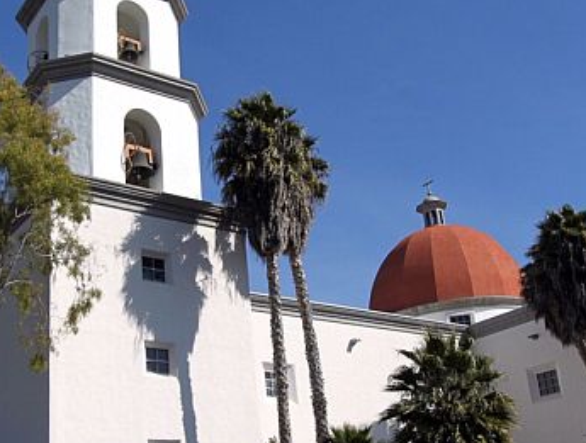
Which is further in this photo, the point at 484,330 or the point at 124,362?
the point at 484,330

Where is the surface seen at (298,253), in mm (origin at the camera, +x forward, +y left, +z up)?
(26845, -153, -1035)

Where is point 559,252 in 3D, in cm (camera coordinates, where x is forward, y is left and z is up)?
(3175, -980, -116)

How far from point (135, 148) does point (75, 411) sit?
8.64 m

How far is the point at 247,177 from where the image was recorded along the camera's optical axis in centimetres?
2618

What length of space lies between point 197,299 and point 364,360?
1151 centimetres

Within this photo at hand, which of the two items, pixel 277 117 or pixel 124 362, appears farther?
pixel 277 117

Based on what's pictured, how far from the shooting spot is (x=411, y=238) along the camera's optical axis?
154ft

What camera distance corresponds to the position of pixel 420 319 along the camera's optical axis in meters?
37.7

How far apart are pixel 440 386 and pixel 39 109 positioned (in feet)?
43.9

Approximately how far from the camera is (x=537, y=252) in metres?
32.8

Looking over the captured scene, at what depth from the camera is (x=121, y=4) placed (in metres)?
27.3

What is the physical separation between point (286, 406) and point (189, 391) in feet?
9.42

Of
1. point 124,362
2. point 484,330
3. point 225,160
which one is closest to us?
point 124,362

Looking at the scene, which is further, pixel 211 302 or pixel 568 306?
pixel 568 306

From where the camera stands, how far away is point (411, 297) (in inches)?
1716

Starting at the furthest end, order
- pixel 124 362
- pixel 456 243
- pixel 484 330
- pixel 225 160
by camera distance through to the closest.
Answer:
pixel 456 243, pixel 484 330, pixel 225 160, pixel 124 362

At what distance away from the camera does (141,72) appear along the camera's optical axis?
26.0 m

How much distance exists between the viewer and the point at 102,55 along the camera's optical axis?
25440 mm

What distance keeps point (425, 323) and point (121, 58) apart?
60.7 feet

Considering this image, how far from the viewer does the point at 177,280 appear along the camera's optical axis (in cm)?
2515

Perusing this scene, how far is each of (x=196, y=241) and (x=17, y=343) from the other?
6.18m

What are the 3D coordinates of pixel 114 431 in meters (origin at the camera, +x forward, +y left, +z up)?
(21.98, 4.77, -5.64)
